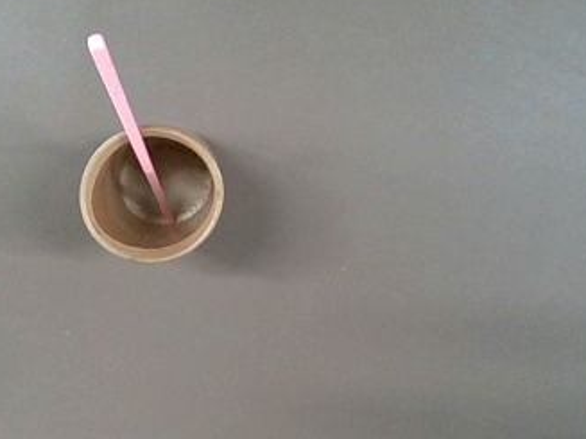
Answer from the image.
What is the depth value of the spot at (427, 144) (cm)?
53 centimetres

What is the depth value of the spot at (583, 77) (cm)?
54 centimetres

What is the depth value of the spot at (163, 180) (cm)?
51 centimetres

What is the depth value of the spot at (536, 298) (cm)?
56 centimetres

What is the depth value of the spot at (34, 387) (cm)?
53 centimetres

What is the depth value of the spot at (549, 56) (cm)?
53 centimetres

